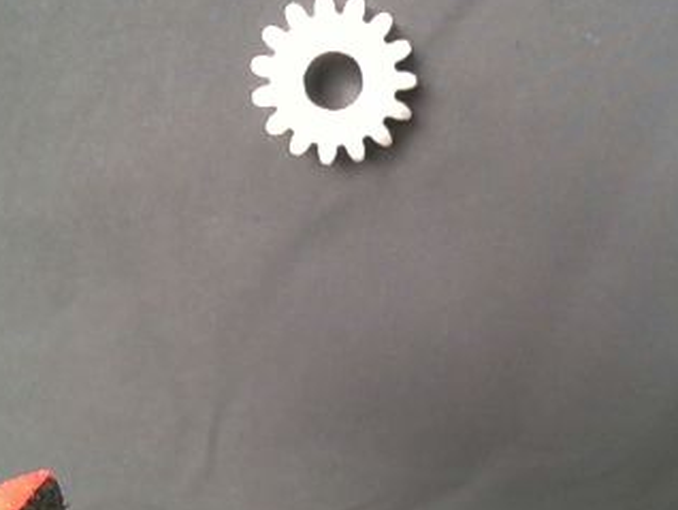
* **depth order the point at column 305, row 126 vs the point at column 52, row 216 - farther:** the point at column 52, row 216
* **the point at column 389, row 97 z-depth:** 21.0 cm
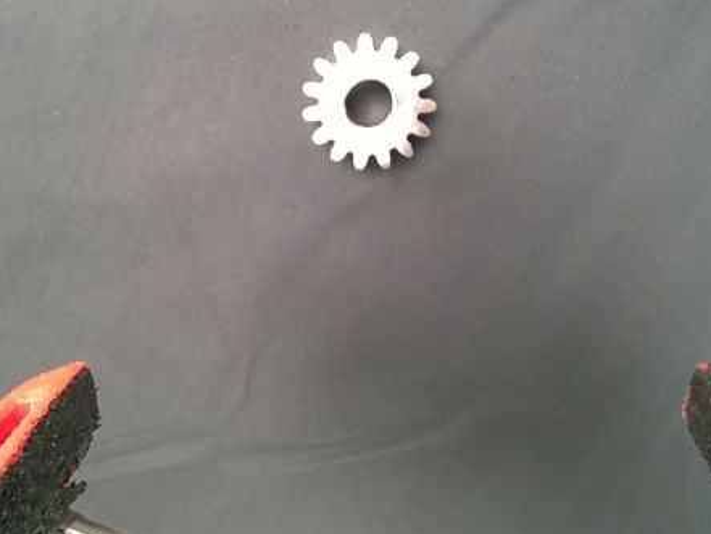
* **depth order the point at column 655, row 31 vs the point at column 634, row 367 - farther:** the point at column 634, row 367
* **the point at column 558, row 273 z-depth:** 22.9 cm
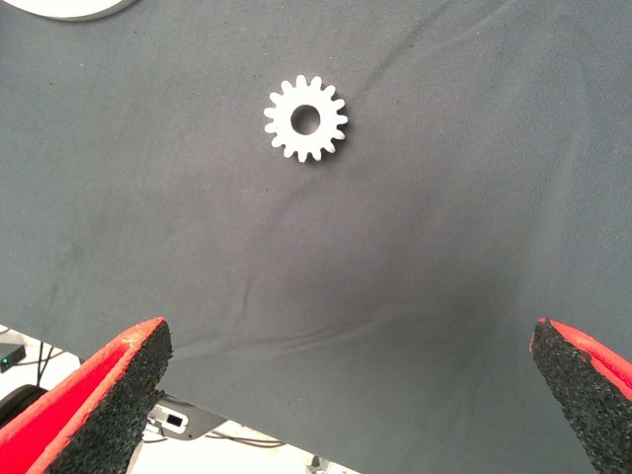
* **depth order the point at column 553, row 335 vs the point at column 491, row 317 - farther:** the point at column 491, row 317
* **the point at column 557, row 128 z-depth:** 20.6 cm
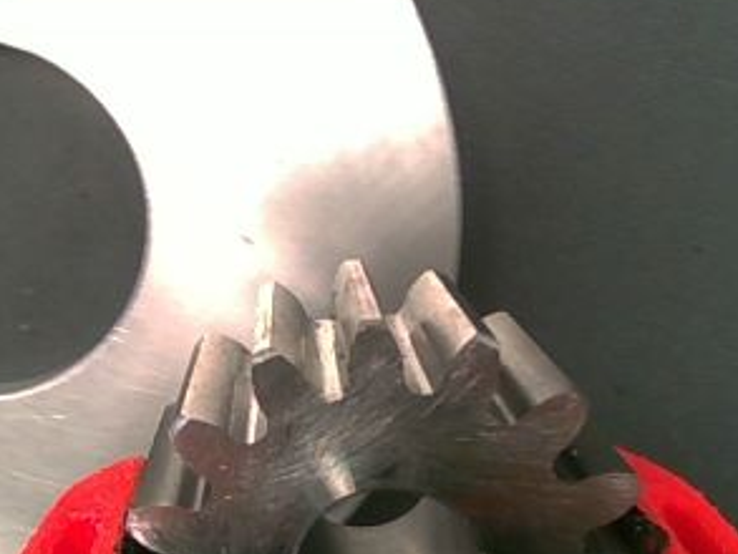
* **the point at column 472, row 18 z-depth:** 13.8 cm
